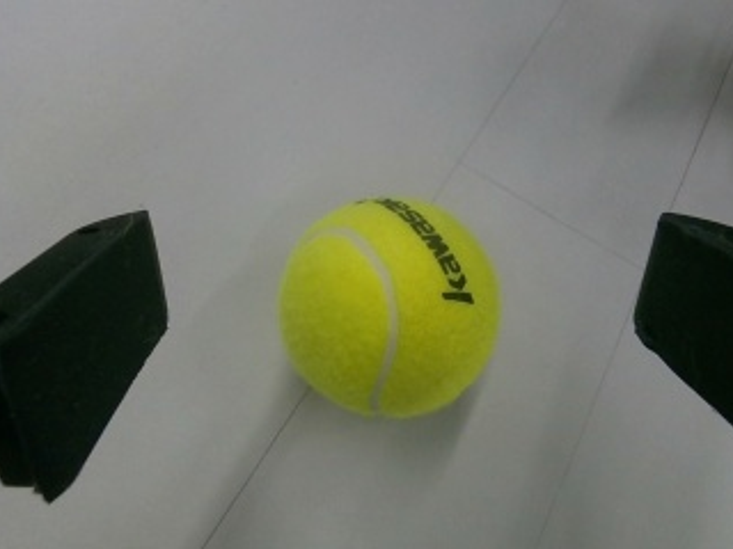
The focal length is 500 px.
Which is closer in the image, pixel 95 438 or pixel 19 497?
pixel 95 438

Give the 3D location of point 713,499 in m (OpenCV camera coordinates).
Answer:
(0.124, 0.081, 0.176)

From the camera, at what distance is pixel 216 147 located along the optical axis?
0.683 feet

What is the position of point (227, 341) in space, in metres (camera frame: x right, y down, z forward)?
(-0.049, 0.024, 0.177)

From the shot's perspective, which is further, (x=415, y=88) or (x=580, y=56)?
(x=580, y=56)

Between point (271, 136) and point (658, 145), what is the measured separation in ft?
0.613

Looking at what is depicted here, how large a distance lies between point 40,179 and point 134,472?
0.388 feet

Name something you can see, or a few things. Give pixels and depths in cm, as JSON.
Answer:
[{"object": "tennis ball", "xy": [388, 307], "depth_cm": 12.3}]

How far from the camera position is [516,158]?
0.227 metres

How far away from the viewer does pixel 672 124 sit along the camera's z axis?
0.250 metres

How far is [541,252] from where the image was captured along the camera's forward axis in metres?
0.209

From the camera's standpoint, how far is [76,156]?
0.198 metres

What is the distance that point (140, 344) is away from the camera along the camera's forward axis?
3.25 inches

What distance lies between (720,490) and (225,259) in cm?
20.0

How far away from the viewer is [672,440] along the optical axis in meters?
0.183

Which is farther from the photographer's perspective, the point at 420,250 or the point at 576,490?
the point at 576,490

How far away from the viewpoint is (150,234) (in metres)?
0.087

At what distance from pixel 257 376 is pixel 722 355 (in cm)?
13.7
